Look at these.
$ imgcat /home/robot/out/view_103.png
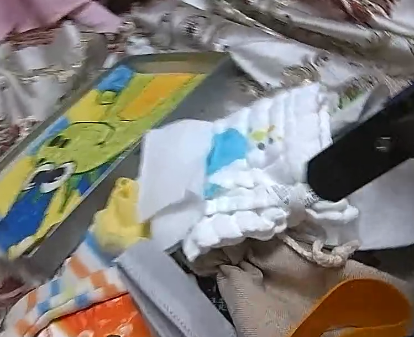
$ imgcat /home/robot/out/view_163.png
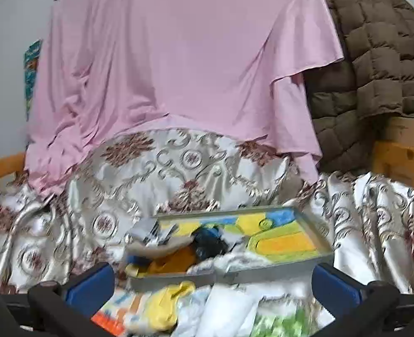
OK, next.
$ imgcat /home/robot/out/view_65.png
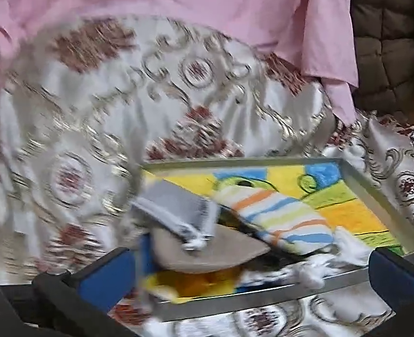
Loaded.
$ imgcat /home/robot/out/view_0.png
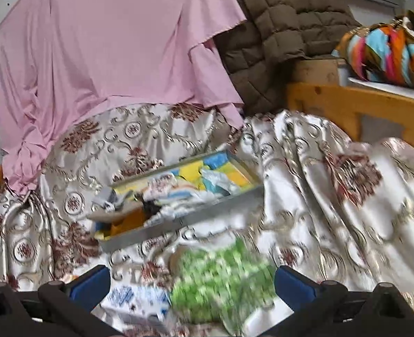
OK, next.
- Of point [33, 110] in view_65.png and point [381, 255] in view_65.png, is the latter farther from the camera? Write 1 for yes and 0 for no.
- 0
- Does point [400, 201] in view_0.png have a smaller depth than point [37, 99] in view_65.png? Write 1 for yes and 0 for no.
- 1
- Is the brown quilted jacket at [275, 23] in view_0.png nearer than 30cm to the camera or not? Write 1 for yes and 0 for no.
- 0
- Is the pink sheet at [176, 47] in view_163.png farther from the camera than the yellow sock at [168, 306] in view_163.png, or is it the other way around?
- the pink sheet
